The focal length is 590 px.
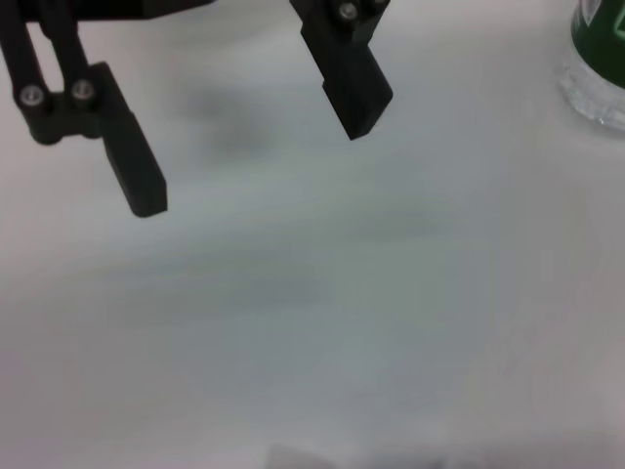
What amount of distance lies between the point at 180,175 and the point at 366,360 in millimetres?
108

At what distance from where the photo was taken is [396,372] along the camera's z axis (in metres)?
0.210

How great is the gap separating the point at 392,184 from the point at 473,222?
0.035m

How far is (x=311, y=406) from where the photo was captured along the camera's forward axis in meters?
0.206

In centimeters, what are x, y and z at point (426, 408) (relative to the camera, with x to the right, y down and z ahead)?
(3.7, 5.9, 20.4)

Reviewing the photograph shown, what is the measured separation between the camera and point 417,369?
21.0 cm

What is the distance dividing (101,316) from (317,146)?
4.29 inches

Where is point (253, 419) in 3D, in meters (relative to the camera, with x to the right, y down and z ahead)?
(-0.023, 0.063, 0.205)

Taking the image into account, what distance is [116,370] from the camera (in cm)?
21.4

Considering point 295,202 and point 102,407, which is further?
point 295,202

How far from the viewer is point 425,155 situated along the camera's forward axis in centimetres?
24.6

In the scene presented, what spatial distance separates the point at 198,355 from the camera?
0.215 metres

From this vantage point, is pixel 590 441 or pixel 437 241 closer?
pixel 590 441

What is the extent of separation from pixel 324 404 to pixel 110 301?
8.9 cm

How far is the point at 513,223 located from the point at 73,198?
0.176 meters

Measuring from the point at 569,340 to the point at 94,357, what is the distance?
0.171m

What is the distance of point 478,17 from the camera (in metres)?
0.275

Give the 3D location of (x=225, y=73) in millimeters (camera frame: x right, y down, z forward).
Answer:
(-42, -73, 267)

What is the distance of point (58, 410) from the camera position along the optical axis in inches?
8.22

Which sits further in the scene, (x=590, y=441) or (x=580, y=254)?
(x=580, y=254)

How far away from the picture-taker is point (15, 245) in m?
0.236
